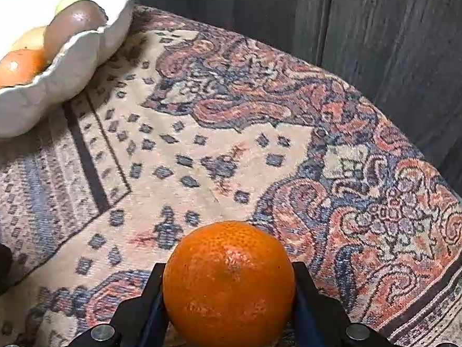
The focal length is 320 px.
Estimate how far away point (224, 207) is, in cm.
17.5
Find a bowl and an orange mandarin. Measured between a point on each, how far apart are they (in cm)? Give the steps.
Bowl: at (4, 119), depth ≈ 17.1 cm
Orange mandarin: at (229, 286), depth ≈ 8.8 cm
Gap across the image ≈ 16.2 cm
Depth gap = 17.1 − 8.8 = 8.3 cm
Distance = √(gap across the image² + depth gap²) = √(16.2² + 8.3²) = 18.2 cm
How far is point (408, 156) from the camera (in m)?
0.18
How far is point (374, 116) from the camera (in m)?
0.19
